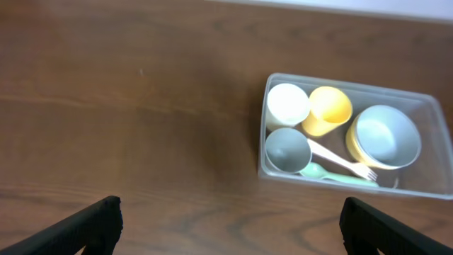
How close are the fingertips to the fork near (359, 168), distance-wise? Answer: Around 17.3 inches.
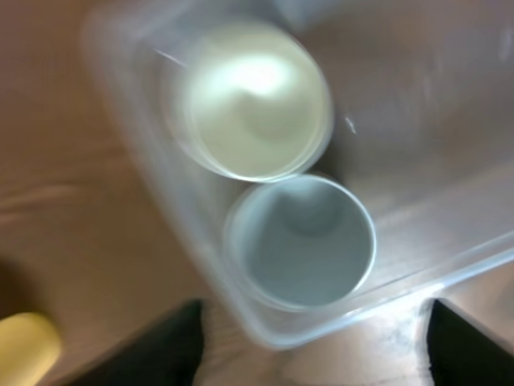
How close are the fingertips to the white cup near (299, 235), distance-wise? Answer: Around 6.8 inches.
